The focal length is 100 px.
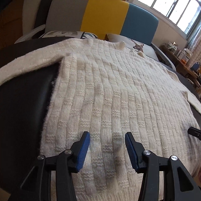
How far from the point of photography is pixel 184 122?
19.0 centimetres

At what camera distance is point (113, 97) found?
16.9 centimetres

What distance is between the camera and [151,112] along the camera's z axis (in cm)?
17.4

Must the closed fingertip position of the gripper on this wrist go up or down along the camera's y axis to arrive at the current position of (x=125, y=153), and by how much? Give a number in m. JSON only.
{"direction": "down", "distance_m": 0.029}

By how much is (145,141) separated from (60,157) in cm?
12.8

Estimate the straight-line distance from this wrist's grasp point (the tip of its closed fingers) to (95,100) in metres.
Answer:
0.056

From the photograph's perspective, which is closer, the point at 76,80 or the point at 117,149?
the point at 117,149

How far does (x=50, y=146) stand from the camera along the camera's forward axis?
101 millimetres

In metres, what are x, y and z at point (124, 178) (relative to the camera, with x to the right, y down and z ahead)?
(0.030, 0.103, 0.091)

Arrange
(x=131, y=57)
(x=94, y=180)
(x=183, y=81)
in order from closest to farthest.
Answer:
(x=94, y=180) → (x=131, y=57) → (x=183, y=81)

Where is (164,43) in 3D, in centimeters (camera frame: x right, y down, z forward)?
(92.5, -88.3, 98.0)

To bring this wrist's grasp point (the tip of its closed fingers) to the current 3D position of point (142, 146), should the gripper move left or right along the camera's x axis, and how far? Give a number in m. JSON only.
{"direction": "right", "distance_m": 0.033}

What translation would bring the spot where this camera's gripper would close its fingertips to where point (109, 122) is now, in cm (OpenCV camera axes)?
(0.4, -1.1, 1.3)

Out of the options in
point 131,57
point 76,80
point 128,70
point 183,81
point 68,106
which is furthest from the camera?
point 183,81

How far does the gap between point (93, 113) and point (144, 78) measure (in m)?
0.187

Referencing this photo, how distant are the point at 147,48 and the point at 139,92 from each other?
2.498ft

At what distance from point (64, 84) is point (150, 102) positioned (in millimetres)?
182

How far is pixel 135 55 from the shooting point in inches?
12.73

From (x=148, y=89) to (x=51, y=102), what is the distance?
0.217 m

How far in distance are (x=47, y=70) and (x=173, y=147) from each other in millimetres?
326

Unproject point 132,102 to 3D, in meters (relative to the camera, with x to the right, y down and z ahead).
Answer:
(0.062, 0.004, 0.174)

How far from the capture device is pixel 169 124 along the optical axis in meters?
0.170

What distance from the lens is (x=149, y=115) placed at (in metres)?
0.168

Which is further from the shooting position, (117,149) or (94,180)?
(117,149)

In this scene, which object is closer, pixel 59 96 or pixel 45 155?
pixel 45 155

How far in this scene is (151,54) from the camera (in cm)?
69.5

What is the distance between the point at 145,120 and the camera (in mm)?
158
